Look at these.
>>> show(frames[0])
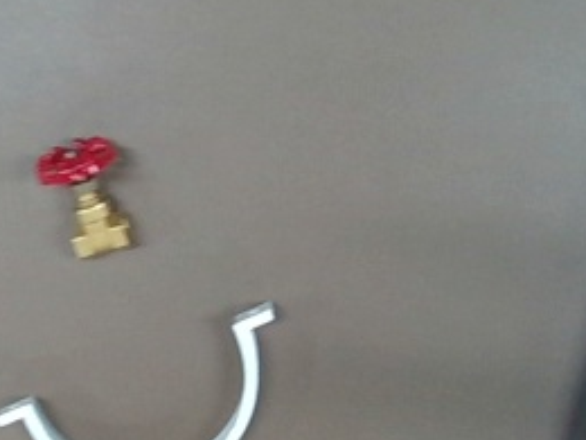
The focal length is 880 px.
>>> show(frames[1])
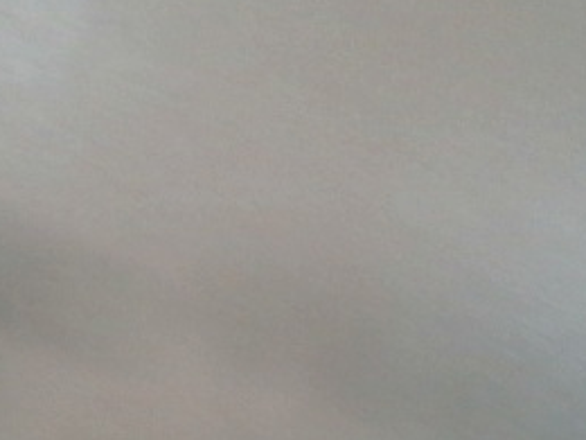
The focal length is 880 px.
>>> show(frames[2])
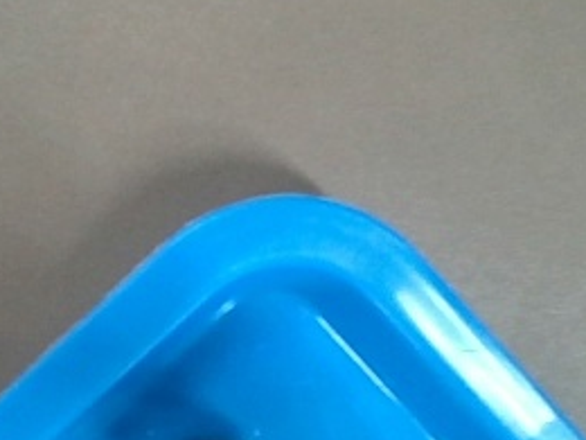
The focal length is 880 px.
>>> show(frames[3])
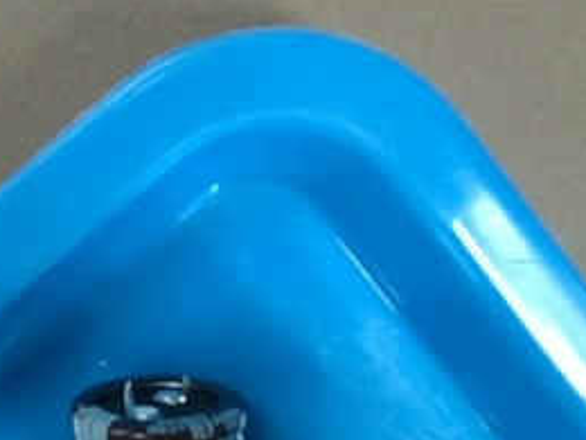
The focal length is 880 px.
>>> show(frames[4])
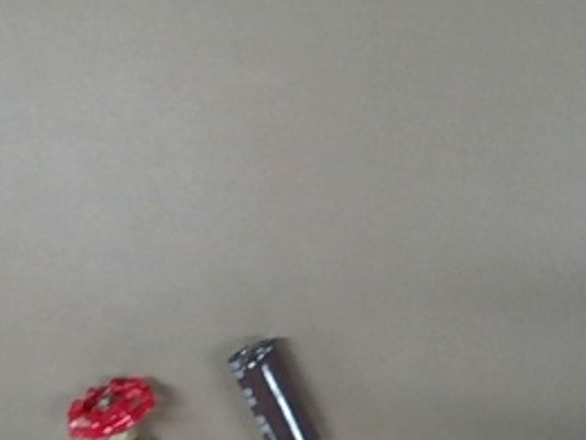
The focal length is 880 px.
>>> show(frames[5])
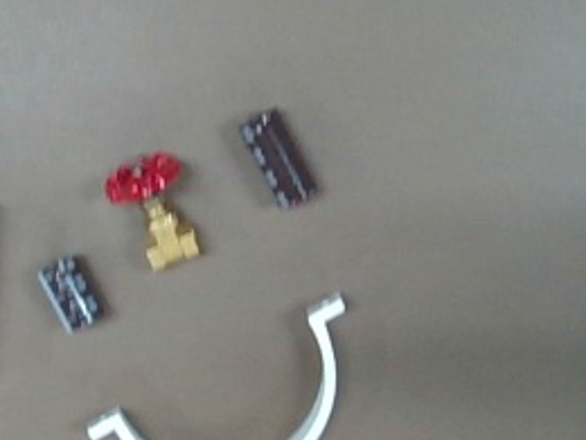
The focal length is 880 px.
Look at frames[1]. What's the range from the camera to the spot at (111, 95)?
Estimated at 26 centimeters.
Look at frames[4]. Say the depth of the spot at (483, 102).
Somewhere near 49 centimeters.
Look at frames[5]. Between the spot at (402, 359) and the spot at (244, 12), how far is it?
Best guess: 26 centimeters.
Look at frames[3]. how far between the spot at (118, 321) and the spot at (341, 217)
It comes to 5 centimeters.
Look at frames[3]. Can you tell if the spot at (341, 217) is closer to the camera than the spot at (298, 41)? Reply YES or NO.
NO
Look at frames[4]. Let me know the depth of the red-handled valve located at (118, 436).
It's about 47 centimeters away.
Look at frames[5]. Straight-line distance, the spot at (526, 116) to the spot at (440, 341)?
I'd say 16 centimeters.
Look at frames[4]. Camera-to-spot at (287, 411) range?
Looks like 47 centimeters.
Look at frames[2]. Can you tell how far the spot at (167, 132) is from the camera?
It's about 20 centimeters away.
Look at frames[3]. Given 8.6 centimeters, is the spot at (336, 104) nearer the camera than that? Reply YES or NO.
NO
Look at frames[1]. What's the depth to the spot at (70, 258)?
The spot at (70, 258) sits about 26 centimeters away.
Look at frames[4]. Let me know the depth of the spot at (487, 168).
Its depth is about 49 centimeters.
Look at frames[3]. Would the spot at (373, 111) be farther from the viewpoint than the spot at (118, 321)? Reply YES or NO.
NO
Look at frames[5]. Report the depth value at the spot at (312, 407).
Maybe 62 centimeters.
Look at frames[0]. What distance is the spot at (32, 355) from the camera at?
58 centimeters or so.
